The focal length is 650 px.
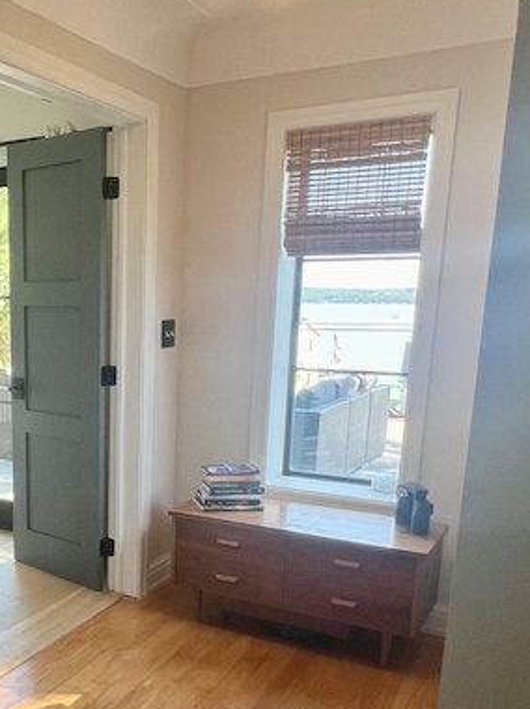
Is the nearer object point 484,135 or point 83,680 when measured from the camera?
point 83,680

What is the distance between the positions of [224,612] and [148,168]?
206cm

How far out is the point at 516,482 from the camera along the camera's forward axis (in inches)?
38.4

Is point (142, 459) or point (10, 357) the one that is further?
point (10, 357)

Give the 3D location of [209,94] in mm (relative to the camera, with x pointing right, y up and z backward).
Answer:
(-284, 1215, -3243)

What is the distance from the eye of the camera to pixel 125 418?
301 cm

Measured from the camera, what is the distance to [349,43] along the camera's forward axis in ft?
9.72

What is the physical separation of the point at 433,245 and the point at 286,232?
2.21 feet

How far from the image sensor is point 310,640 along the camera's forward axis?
9.13 ft

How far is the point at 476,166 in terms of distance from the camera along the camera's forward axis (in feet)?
9.19

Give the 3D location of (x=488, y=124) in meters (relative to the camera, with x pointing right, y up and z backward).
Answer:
(0.85, 0.88, -2.77)

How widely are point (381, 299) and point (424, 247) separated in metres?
0.29

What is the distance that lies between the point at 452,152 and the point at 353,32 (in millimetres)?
671

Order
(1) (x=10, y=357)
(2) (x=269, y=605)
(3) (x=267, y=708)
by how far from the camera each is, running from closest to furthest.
1. (3) (x=267, y=708)
2. (2) (x=269, y=605)
3. (1) (x=10, y=357)

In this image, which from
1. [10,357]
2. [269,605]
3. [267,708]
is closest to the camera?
[267,708]

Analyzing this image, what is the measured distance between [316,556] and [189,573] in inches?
24.1

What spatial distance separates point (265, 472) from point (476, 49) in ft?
6.53

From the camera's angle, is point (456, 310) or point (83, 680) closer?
point (83, 680)

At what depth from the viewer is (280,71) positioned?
10.2ft

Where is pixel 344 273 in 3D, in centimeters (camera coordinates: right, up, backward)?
(35, 35, -312)

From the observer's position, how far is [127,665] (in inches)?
96.5

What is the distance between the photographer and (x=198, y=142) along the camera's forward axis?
3.27m

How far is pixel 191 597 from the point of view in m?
3.03
